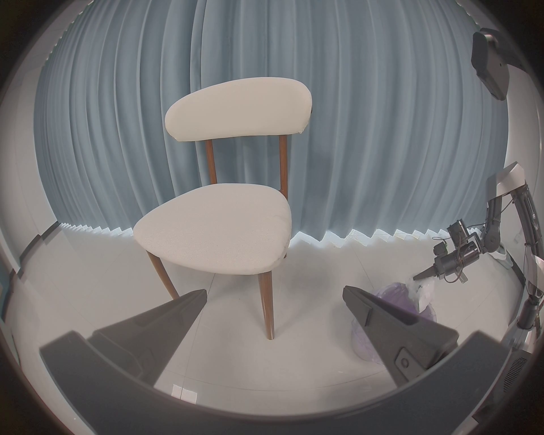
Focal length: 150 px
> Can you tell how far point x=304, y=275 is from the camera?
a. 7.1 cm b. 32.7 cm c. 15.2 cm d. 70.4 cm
d
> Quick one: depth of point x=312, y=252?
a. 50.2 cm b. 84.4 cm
b
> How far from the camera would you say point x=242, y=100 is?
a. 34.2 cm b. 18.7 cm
a
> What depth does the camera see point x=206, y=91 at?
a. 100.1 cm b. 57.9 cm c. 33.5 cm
c
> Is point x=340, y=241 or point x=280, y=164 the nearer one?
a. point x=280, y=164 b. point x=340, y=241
a
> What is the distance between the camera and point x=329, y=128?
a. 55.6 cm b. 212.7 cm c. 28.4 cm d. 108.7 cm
a
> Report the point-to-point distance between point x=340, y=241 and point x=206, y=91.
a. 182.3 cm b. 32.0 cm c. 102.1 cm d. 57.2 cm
c
